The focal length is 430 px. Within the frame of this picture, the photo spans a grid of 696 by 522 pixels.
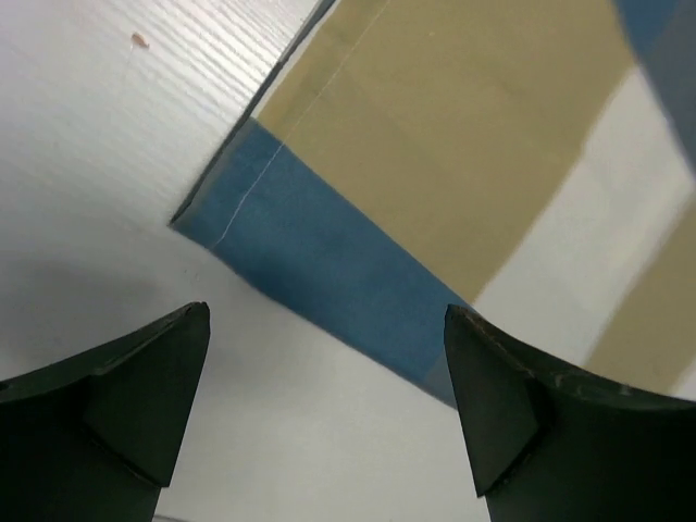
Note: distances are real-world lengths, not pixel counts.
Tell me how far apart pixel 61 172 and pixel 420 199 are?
0.178 meters

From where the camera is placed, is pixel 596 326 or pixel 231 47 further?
pixel 596 326

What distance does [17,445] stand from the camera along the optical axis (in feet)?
0.207

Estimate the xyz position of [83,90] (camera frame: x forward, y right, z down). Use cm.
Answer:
(17.0, -10.3, -7.0)

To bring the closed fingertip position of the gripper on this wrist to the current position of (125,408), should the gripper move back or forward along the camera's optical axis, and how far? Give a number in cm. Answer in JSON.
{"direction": "back", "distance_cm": 5.6}

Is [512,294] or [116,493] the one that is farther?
[512,294]

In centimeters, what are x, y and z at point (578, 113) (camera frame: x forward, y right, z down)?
(28.1, 15.8, -10.1)

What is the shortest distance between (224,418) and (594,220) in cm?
29.1

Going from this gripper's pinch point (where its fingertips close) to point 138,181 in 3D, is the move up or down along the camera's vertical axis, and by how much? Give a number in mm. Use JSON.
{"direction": "up", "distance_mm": 54}

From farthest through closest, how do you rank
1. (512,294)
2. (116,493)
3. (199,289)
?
(512,294) > (199,289) > (116,493)

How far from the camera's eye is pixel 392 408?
0.285 meters

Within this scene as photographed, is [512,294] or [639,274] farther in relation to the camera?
[639,274]

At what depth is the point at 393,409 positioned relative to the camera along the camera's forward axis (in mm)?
285

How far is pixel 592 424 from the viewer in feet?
0.197

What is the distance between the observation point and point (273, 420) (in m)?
0.250

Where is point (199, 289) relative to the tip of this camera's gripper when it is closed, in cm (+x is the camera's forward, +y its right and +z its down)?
(6.2, -6.4, -0.5)

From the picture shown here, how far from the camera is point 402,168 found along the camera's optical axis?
23.8cm

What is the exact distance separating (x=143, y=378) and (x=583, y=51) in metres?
0.309

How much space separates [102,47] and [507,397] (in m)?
0.191

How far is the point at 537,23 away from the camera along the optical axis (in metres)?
0.249

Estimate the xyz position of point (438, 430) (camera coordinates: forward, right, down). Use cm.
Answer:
(30.9, 7.2, 12.0)

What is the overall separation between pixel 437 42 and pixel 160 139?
151 mm

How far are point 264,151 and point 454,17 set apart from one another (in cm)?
12.6

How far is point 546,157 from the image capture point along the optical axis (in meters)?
0.279

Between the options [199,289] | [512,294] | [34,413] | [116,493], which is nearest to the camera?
[34,413]

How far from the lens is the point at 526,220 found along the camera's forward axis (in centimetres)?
28.7

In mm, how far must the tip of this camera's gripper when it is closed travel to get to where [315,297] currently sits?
89
